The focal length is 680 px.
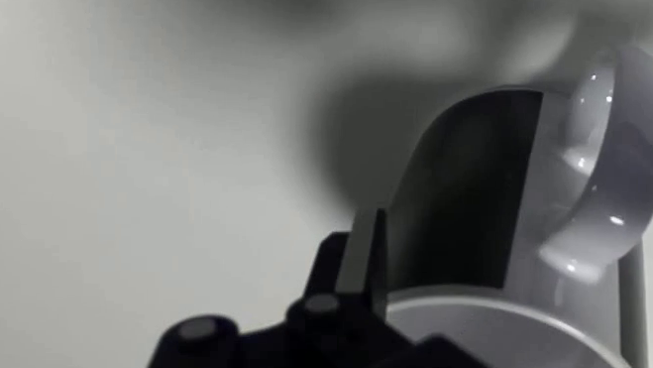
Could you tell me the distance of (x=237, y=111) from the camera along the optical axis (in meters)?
0.282

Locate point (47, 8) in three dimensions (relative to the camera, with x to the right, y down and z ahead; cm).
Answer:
(-10.6, -6.8, 28.1)

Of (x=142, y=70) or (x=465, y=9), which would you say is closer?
(x=465, y=9)

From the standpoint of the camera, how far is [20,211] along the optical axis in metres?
0.373

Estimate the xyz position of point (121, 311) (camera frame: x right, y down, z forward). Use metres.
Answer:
(-0.111, 0.070, 0.404)

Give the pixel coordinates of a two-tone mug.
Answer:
(459, 192)

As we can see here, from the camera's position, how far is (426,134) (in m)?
0.235

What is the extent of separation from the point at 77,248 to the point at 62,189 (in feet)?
0.133

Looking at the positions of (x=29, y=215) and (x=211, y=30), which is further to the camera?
(x=29, y=215)

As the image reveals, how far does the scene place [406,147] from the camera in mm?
263

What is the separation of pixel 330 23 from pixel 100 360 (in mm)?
296

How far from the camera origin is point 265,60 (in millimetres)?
260

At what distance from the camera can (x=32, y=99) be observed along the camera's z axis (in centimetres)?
31.7

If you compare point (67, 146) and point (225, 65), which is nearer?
point (225, 65)

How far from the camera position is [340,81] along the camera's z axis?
10.03 inches

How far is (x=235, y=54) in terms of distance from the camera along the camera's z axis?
0.865 feet

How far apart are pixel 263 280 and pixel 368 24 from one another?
15.7 cm

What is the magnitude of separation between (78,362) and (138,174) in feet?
0.613
